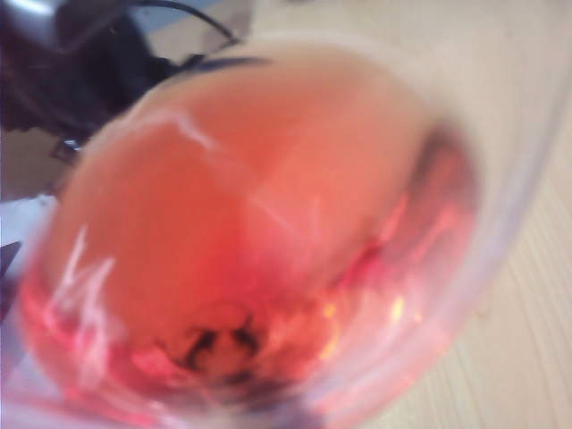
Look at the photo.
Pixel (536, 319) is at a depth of 24 centimeters.
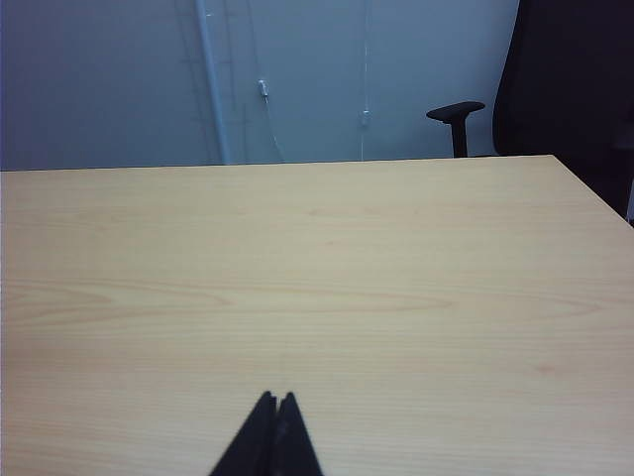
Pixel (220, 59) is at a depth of 177 centimeters.
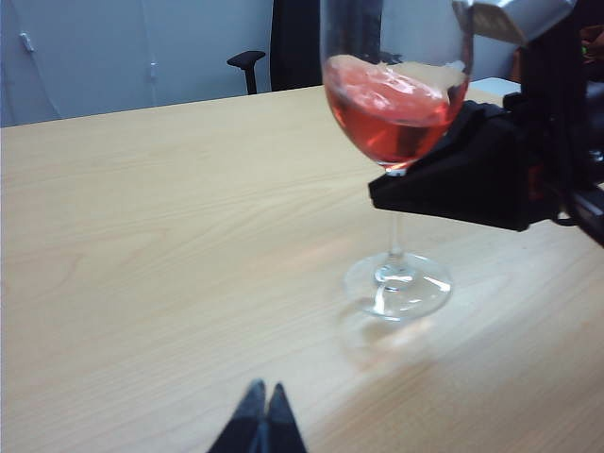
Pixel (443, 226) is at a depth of 43 centimeters.
